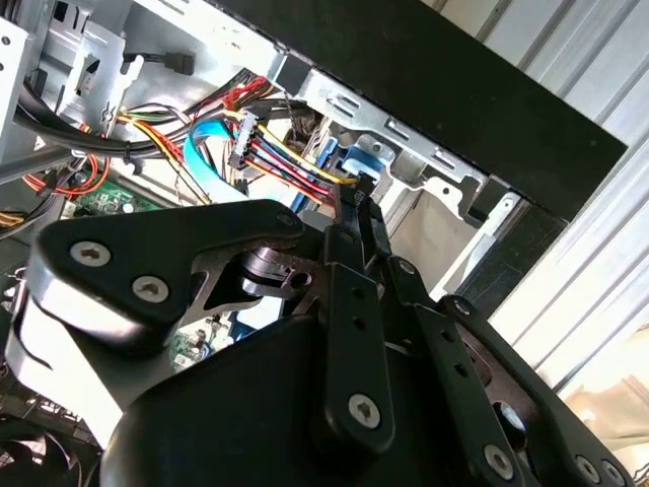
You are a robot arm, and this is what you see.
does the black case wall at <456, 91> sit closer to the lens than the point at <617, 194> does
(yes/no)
Yes
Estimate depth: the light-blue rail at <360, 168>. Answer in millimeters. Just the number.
165
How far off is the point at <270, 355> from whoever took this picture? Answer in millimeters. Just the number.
75
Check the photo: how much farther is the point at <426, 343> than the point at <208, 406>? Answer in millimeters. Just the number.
31
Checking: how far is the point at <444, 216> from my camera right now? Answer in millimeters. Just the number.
250
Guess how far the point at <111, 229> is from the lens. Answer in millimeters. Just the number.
78
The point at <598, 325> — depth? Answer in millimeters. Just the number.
388
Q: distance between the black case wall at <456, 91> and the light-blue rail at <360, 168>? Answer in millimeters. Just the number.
46
